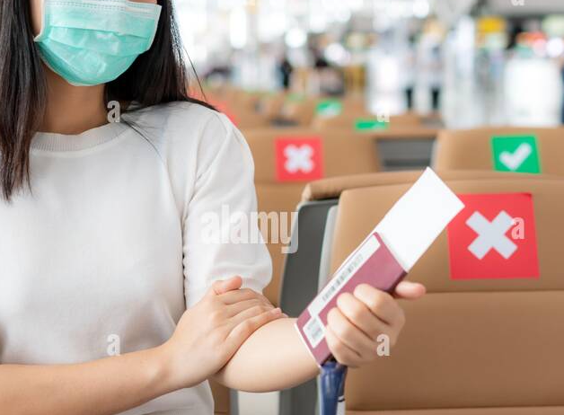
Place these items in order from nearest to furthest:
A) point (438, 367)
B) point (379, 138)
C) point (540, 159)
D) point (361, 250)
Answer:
point (361, 250), point (438, 367), point (540, 159), point (379, 138)

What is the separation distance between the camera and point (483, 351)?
210 centimetres

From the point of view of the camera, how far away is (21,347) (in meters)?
1.72

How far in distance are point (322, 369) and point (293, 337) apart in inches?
10.2

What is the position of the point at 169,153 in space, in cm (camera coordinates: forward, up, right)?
(183, 8, -16)

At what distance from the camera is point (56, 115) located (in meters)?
1.84

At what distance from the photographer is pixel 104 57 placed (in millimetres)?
1768

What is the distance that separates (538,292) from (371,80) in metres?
38.8

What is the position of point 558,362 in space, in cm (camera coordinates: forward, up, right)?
(211, -26, 46)

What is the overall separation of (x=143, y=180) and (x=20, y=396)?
36 centimetres

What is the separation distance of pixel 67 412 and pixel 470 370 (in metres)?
0.76

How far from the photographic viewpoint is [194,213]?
1802 millimetres

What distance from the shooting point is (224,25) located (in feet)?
178

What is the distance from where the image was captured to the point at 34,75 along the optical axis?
5.82 ft

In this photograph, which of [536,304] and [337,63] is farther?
[337,63]

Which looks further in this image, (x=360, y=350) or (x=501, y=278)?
(x=501, y=278)

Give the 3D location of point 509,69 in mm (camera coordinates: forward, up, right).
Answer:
(32443, 3499, 5792)

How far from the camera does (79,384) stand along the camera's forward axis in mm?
1610

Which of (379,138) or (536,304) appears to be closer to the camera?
(536,304)

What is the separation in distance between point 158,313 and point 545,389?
0.73 metres

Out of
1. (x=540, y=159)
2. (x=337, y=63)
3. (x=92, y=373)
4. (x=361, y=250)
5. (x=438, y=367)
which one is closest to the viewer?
(x=361, y=250)

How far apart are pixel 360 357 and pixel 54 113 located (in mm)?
729

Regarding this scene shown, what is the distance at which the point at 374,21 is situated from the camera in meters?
48.9
